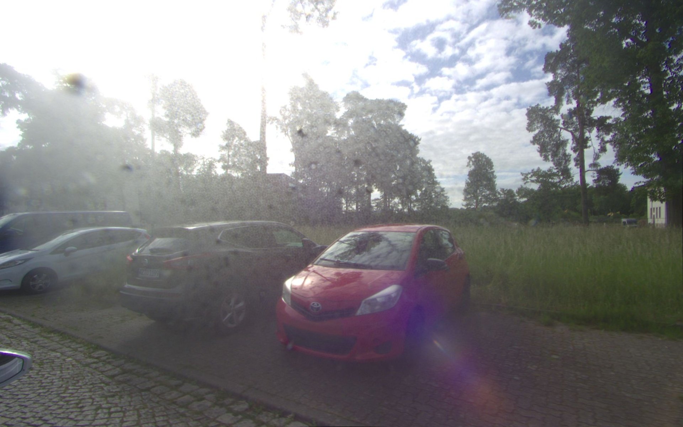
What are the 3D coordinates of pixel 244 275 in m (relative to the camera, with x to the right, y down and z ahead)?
(-1.42, 0.78, 5.09)

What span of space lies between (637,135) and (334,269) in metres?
27.5

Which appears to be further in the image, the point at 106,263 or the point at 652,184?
the point at 652,184

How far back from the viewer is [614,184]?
34726 mm

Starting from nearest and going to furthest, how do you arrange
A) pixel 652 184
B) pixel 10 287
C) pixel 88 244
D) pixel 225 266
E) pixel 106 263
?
pixel 225 266
pixel 10 287
pixel 106 263
pixel 88 244
pixel 652 184

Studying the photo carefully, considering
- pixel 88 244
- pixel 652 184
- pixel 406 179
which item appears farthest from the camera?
pixel 406 179

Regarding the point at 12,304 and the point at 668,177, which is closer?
the point at 12,304

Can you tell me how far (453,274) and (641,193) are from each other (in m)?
24.9

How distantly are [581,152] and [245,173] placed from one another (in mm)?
55353

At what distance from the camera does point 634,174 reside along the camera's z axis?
81.7 ft

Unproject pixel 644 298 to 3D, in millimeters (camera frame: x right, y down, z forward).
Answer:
(4834, 1209, 5576)

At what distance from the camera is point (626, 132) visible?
26247 mm

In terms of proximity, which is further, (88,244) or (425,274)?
(88,244)

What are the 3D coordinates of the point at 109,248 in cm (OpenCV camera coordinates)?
(-635, 76, 953)

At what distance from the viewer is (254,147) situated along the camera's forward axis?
2653 inches

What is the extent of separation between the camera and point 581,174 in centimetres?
3699

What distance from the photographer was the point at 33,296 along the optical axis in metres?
7.80

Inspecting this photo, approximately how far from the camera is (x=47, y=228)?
10.3 meters

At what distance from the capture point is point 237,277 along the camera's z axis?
5.04 meters

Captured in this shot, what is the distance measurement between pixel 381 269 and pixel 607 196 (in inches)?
1585

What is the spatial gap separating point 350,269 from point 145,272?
299 cm

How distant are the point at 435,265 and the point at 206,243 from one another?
3.10m

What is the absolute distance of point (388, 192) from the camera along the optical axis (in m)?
58.3
